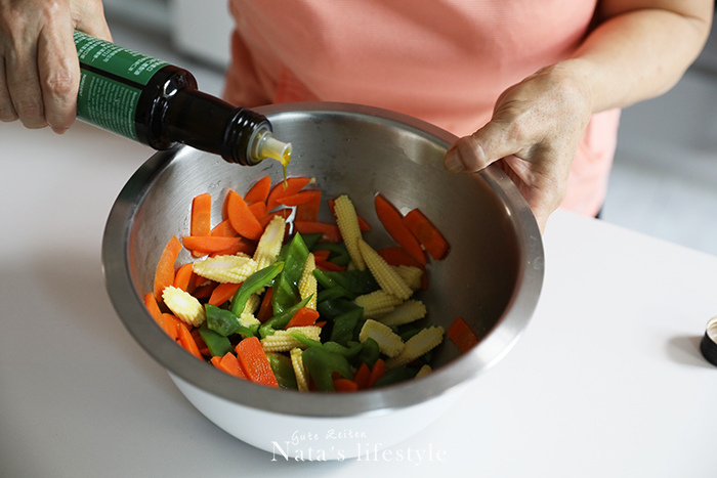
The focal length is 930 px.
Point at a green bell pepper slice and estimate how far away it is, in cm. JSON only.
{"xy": [290, 274], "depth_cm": 58.9}
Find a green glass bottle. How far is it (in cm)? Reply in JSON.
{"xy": [167, 106], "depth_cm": 52.4}
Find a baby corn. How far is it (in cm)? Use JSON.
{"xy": [349, 228], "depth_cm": 61.8}
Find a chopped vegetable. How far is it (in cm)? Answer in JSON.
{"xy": [384, 272], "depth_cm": 59.6}
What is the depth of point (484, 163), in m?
0.544
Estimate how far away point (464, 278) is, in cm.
58.4
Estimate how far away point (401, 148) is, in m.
0.597
